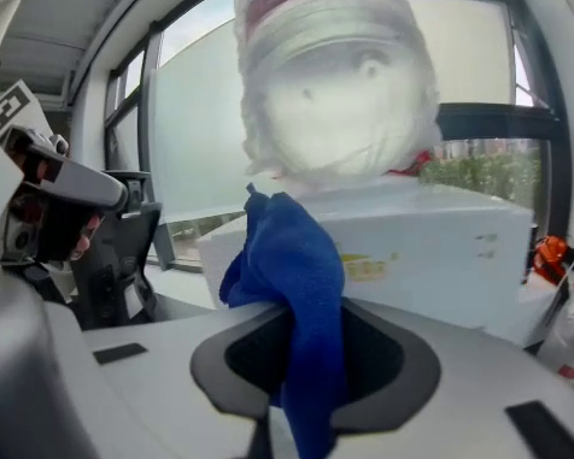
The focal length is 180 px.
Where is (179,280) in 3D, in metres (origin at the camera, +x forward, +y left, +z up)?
(1.216, 0.753, -0.356)

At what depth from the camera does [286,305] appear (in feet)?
0.327

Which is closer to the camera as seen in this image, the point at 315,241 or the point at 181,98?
the point at 315,241

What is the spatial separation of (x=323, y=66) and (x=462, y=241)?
180 mm

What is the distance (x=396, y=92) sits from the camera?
0.118m

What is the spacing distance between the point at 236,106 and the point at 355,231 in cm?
108.4

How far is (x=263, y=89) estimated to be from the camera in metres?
0.159

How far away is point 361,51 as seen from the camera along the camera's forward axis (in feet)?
0.349

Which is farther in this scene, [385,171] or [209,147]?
[209,147]

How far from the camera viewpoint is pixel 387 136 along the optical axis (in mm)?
145

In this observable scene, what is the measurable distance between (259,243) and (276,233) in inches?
0.48

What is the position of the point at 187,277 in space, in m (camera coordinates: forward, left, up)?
(1.231, 0.694, -0.338)

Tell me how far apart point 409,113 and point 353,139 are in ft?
0.203

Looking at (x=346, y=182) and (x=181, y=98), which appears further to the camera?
(x=181, y=98)

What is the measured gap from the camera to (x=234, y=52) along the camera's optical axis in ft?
2.612

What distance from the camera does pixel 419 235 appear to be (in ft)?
0.323

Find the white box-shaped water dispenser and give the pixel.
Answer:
(444, 247)

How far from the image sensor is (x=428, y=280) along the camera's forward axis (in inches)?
4.06
